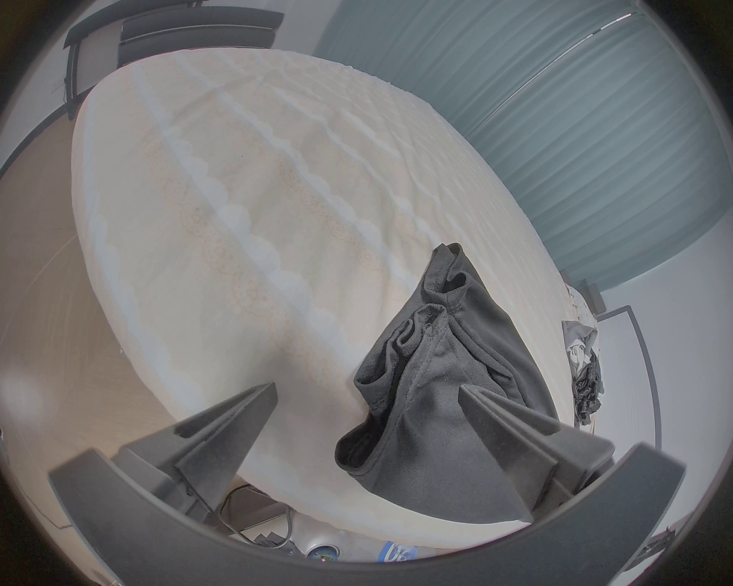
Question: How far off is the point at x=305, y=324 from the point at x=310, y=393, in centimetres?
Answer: 3.6 centimetres

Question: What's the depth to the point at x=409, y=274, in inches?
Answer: 6.3 inches

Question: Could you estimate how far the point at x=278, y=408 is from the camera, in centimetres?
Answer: 8.2 centimetres

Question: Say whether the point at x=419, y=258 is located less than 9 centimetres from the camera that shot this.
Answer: no

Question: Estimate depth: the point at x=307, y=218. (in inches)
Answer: 5.1 inches

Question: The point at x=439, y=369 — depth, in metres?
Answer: 0.140 metres

